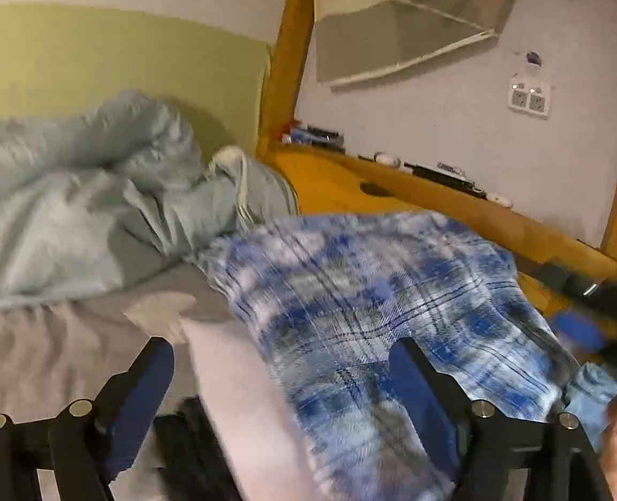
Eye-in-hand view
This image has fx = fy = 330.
the spot at pixel <497, 87> range from camera	0.592 m
the spot at pixel <403, 433> range from camera	0.121 m
the spot at pixel <60, 348> range from camera	0.311 m
